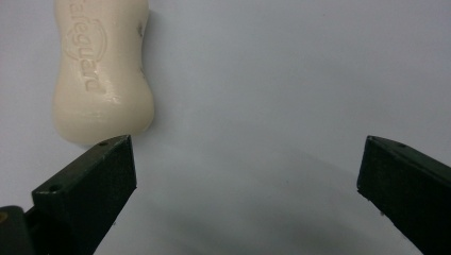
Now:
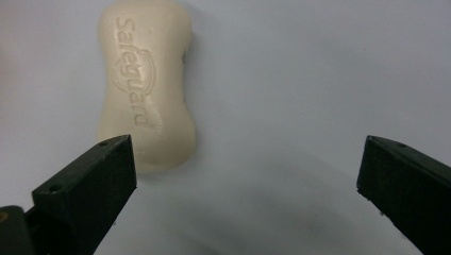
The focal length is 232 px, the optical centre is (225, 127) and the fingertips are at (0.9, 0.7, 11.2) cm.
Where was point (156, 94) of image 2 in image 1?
[107, 60]
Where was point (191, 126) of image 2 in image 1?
[149, 94]
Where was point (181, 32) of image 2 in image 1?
[136, 5]
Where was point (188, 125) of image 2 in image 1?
[145, 93]
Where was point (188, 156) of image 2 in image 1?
[146, 123]
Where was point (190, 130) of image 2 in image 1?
[148, 97]
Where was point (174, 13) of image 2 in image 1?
out of view
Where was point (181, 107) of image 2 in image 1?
[136, 75]
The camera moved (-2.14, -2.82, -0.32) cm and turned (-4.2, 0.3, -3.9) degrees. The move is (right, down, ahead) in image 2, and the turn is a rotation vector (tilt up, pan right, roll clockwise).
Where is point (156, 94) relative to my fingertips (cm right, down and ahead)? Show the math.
In image 1: (107, 60)
Lens distortion: small
Without the rotation = (107, 60) rotated by (4.2, -0.3, 3.9) degrees = (108, 33)
Shift in y = 33 - 94 = -61 px
Pixels from centre = 33 - 127 = -94 px
Depth = (focal length * move down - pixels from centre * move ahead) / shift = (232 * (-2.82) - (-94) * (-0.32)) / (-61) = (-654.24 - 30.08) / (-61) = -684.32 / (-61) = 11.2 cm
Right of the camera = (x - centre x) * depth / focal length = (156 - 225) * 11.2 / 232 = -3.3 cm
Down from the camera = (y - centre y) * depth / focal length = (94 - 127) * 11.2 / 232 = -1.6 cm
Offset = (right, down, depth) - fingertips = (-3.3, -1.6, 11.2) - (0.9, 0.7, 11.2) = (-4.2, -2.3, 0.0) cm
Between the fingers? no
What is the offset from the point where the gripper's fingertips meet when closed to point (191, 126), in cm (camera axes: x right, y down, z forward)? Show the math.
In image 1: (149, 94)
Lens distortion: small
Without the rotation = (149, 94) rotated by (4.2, -0.3, 3.9) degrees = (150, 71)
Shift in y = 71 - 126 = -55 px
Pixels from centre = 71 - 127 = -56 px
Depth = (focal length * move down - pixels from centre * move ahead) / shift = (232 * (-2.82) - (-56) * (-0.32)) / (-55) = (-654.24 - 17.92) / (-55) = -672.16 / (-55) = 12.2 cm
Right of the camera = (x - centre x) * depth / focal length = (191 - 225) * 12.2 / 232 = -1.8 cm
Down from the camera = (y - centre y) * depth / focal length = (126 - 127) * 12.2 / 232 = -0.1 cm
Offset = (right, down, depth) - fingertips = (-1.8, -0.1, 12.2) - (0.9, 0.7, 11.2) = (-2.7, -0.8, 1.0) cm
Between the fingers? maybe
